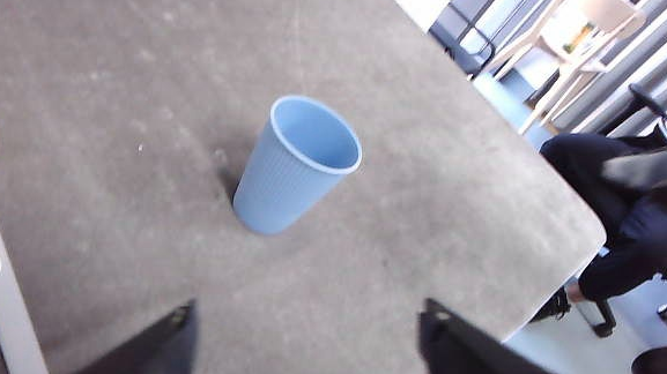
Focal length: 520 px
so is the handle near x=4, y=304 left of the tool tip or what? Yes
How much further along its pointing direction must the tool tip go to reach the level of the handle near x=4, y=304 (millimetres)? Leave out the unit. 166
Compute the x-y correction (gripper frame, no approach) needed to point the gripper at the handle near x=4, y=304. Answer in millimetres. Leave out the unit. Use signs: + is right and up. [-185, -93]
